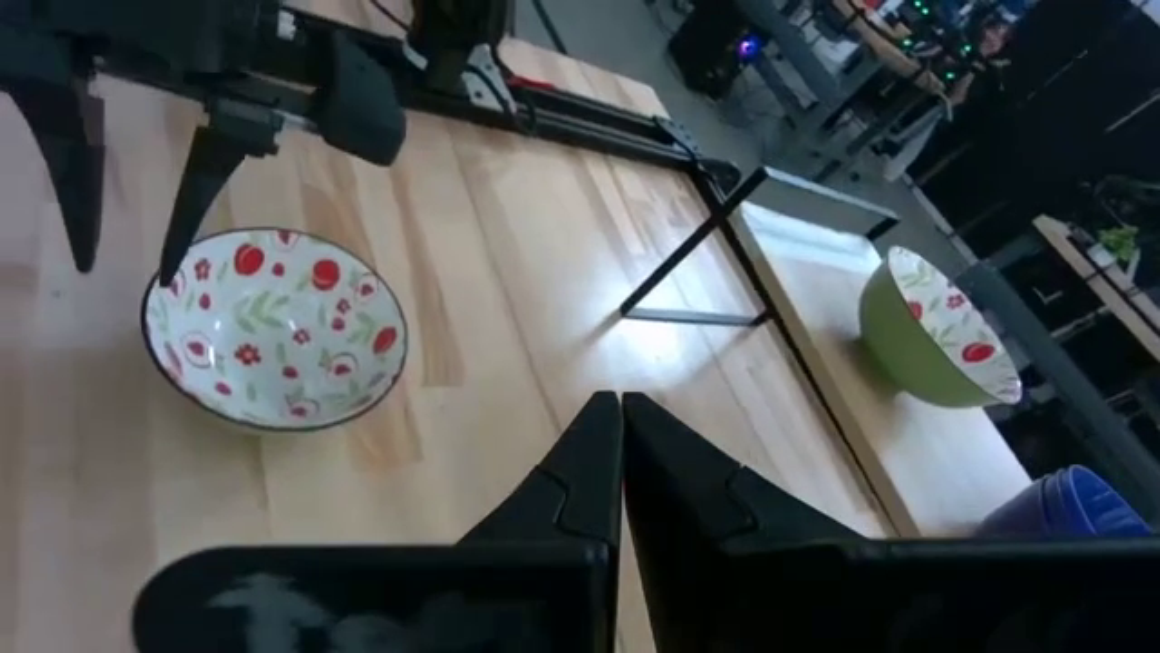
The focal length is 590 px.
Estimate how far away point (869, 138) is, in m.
3.311
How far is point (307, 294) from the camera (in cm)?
33.8
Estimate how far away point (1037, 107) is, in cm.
315.4
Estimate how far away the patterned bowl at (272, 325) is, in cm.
31.4
